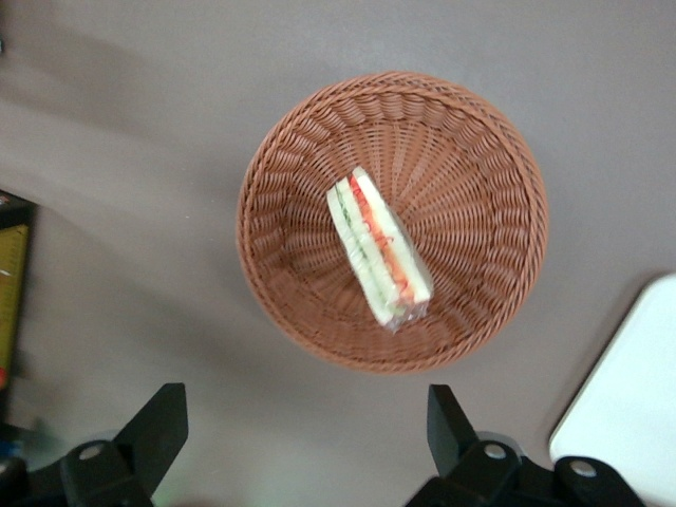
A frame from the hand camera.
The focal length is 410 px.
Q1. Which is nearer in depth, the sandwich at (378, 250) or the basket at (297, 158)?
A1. the sandwich

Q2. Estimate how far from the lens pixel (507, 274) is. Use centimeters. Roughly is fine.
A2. 41 centimeters

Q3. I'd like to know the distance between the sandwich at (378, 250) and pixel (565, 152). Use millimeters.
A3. 221 millimeters

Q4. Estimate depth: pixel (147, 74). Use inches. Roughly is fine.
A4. 16 inches

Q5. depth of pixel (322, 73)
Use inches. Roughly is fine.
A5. 16 inches

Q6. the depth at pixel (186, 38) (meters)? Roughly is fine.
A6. 0.41 meters

